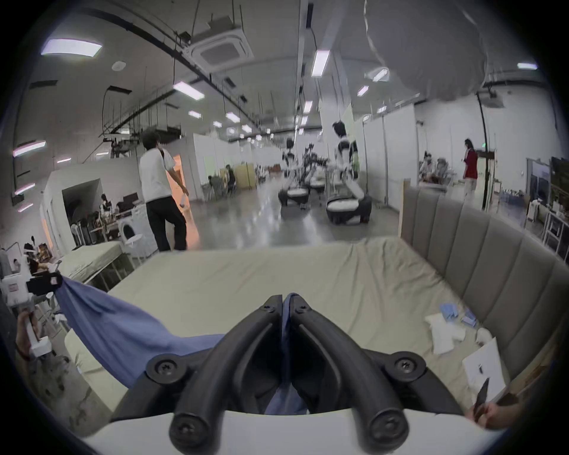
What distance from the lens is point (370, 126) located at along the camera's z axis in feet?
9.700

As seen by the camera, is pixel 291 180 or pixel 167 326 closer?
pixel 167 326

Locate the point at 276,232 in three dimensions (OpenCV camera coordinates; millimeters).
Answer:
(-132, 75, 2684)

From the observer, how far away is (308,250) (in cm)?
101.3

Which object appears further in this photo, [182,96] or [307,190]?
[182,96]

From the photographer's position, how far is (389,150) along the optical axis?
8.214ft

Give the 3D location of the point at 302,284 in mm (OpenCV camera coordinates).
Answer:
(82, 255, 727)

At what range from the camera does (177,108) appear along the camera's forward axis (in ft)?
19.635

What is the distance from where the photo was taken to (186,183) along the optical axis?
6721mm

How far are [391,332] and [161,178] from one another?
7.640 feet

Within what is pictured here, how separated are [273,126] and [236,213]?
5.868 m

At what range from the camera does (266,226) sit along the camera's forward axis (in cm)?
300.6

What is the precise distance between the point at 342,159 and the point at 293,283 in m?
2.061

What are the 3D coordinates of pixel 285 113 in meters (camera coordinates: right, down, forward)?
(0.075, -5.725, 7.253)

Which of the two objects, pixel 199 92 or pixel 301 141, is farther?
pixel 301 141

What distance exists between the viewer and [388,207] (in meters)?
2.998

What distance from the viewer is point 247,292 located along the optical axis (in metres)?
0.713

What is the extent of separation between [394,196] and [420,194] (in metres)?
2.428

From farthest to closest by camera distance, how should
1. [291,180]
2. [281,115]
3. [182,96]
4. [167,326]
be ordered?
1. [281,115]
2. [182,96]
3. [291,180]
4. [167,326]

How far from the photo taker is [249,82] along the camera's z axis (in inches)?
211.05

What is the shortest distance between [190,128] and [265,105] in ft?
13.308

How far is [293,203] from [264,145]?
5.144 meters

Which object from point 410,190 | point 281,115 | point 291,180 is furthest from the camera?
point 281,115
